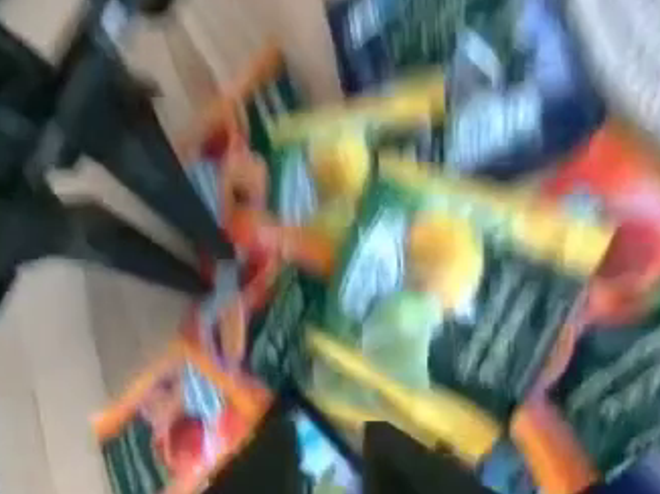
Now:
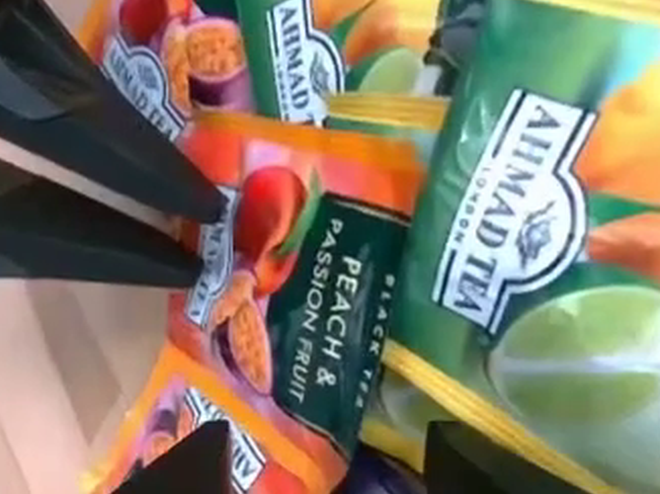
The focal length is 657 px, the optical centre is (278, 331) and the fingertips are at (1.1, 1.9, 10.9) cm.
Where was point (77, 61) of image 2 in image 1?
[174, 162]
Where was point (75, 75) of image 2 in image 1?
[172, 168]
